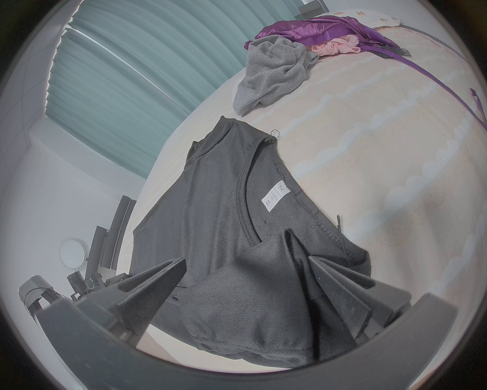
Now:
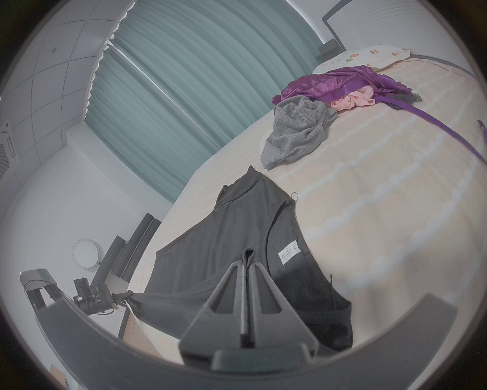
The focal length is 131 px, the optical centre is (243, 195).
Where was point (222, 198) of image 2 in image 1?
[192, 156]
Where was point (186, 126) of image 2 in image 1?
[152, 93]
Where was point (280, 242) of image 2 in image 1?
[263, 186]
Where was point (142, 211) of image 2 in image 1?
[118, 195]
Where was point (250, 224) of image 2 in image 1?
[224, 174]
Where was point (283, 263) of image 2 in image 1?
[269, 210]
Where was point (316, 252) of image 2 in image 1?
[311, 190]
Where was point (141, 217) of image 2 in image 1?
[117, 201]
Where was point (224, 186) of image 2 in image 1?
[194, 142]
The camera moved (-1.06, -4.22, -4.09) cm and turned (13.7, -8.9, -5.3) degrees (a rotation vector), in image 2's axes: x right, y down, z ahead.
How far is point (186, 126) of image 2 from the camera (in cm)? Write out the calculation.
Match in image 1: (152, 93)
Lens distortion: too large to triangulate
Estimated depth ≈ 148.7 cm
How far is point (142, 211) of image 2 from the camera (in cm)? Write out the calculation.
Match in image 1: (118, 195)
Lens distortion: too large to triangulate
Estimated depth ≈ 208.1 cm
